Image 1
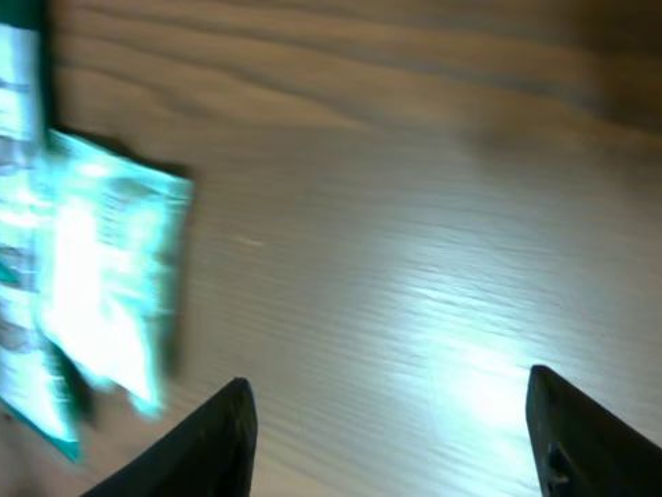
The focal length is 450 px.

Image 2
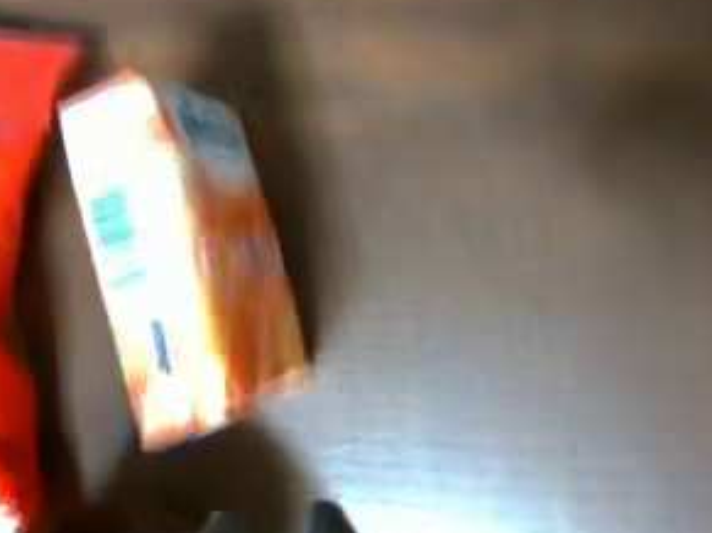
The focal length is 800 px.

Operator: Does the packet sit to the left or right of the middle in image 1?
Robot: Left.
